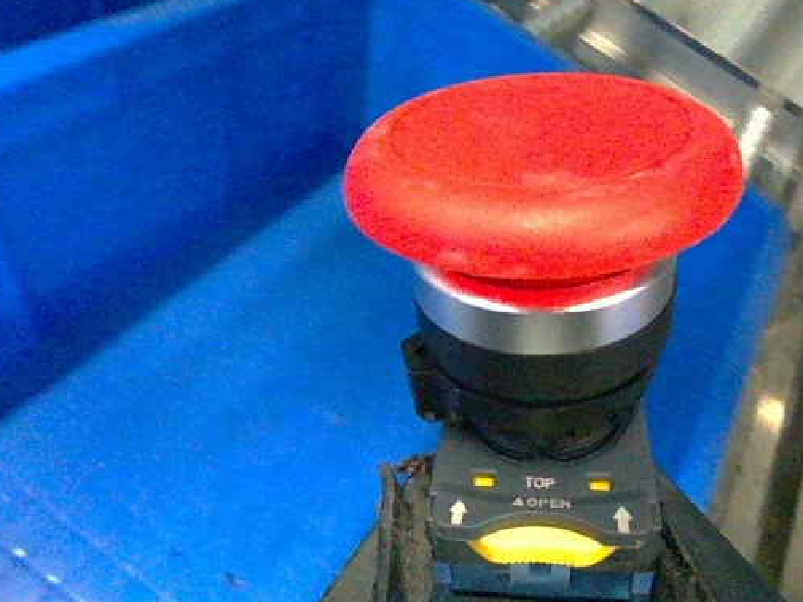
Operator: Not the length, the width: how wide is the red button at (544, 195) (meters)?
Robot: 0.043
